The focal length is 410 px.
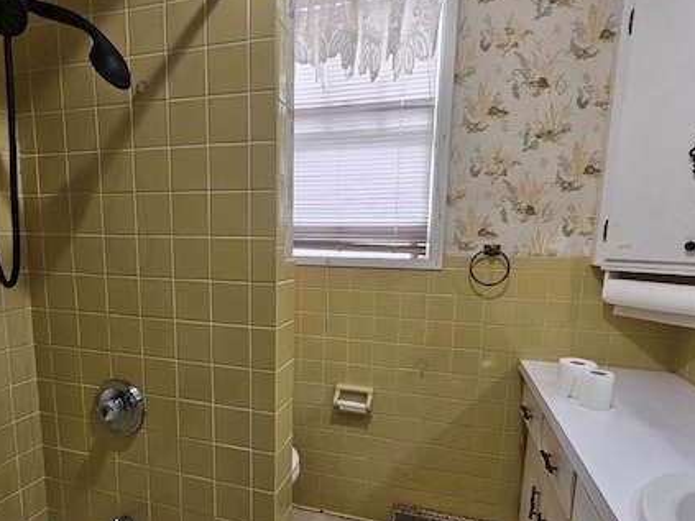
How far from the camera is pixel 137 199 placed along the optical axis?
1046 mm

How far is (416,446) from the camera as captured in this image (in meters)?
1.86

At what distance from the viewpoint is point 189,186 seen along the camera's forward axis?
1014mm

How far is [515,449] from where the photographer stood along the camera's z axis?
179cm

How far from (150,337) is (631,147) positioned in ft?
5.50

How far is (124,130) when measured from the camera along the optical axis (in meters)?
1.05

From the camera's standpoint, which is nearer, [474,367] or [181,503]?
[181,503]

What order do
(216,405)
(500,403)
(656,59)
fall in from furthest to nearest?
(500,403), (656,59), (216,405)

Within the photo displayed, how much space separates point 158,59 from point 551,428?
1.49 meters

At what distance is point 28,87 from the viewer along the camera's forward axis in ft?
3.61

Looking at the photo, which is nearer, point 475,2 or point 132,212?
point 132,212

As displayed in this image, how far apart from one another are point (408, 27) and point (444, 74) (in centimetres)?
23

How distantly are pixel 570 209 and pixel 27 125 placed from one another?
1.89 m

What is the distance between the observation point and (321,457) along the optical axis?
76.6 inches

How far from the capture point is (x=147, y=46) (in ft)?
3.39

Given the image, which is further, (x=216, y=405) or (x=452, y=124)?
(x=452, y=124)

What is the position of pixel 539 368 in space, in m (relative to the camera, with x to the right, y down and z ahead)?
(0.74, 0.44, 1.68)

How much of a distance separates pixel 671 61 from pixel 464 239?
82cm

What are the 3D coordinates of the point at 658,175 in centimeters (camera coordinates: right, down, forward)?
(101, -26, 152)

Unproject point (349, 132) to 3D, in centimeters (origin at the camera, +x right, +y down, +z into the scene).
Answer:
(-1, -55, 194)

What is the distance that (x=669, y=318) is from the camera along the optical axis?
5.16 ft

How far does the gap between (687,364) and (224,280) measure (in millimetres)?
1714

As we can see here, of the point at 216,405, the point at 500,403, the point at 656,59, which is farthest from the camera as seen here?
the point at 500,403
